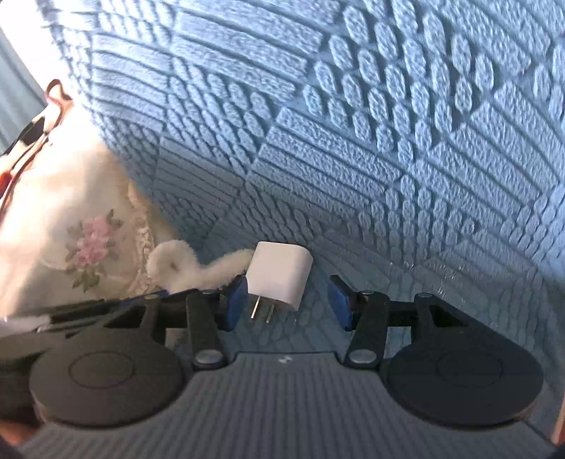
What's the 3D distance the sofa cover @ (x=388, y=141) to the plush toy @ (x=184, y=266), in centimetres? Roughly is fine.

18 centimetres

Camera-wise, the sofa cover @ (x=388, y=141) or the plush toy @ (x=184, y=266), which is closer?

The sofa cover

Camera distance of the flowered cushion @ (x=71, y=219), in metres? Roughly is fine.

0.16 metres

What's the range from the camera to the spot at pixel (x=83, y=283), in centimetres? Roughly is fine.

17 centimetres

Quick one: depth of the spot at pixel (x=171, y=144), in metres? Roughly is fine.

0.13 metres

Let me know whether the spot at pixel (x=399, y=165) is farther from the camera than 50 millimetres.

Yep

